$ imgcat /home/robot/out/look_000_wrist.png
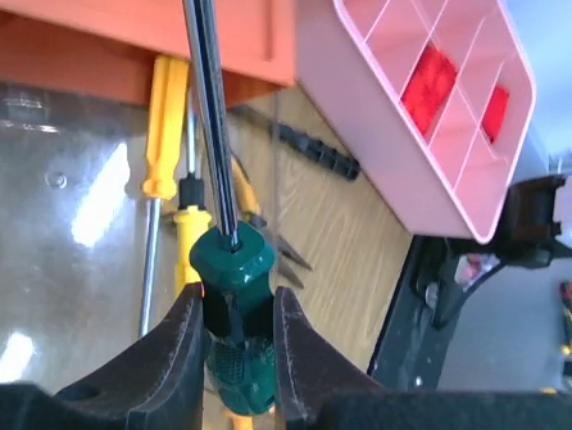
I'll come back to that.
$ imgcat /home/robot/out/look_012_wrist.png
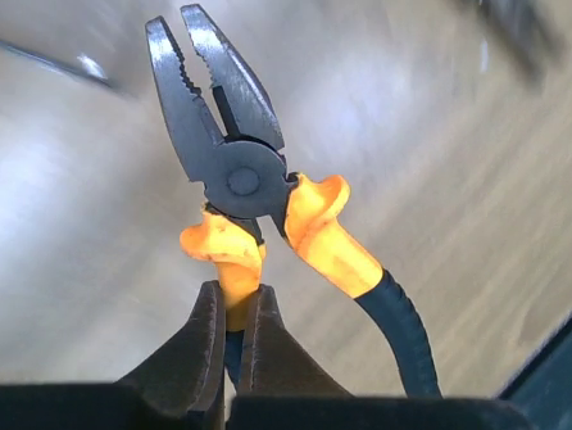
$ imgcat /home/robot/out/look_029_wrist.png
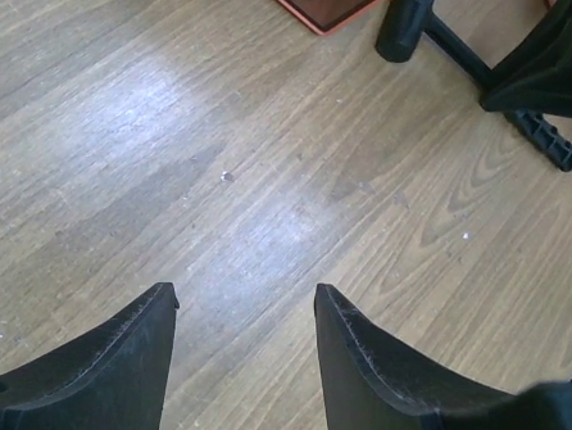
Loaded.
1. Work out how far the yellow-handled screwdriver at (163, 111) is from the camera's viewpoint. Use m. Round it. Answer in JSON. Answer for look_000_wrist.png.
{"answer_m": 0.24}
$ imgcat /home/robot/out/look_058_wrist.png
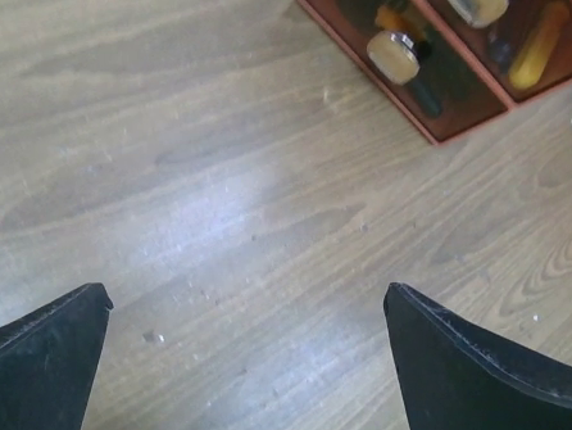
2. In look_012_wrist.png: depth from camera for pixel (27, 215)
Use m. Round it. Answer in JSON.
{"answer_m": 0.22}
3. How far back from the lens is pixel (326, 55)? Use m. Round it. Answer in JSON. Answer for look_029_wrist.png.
{"answer_m": 0.30}
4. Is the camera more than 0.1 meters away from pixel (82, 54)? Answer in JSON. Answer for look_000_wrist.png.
{"answer": true}
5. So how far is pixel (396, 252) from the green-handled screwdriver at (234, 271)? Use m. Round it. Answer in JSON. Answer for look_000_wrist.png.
{"answer_m": 0.44}
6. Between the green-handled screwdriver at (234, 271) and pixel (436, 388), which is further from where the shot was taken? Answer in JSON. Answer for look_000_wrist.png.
{"answer": "pixel (436, 388)"}
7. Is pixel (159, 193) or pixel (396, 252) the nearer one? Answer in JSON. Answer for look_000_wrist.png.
{"answer": "pixel (159, 193)"}
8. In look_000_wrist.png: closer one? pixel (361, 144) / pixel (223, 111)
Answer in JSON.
{"answer": "pixel (223, 111)"}
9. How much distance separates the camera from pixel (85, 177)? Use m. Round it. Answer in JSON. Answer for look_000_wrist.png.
{"answer_m": 0.31}
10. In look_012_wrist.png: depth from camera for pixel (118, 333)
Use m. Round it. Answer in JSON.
{"answer_m": 0.25}
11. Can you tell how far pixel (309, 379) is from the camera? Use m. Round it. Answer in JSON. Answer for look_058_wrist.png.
{"answer_m": 0.31}
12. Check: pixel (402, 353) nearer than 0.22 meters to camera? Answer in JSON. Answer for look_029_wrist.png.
{"answer": true}
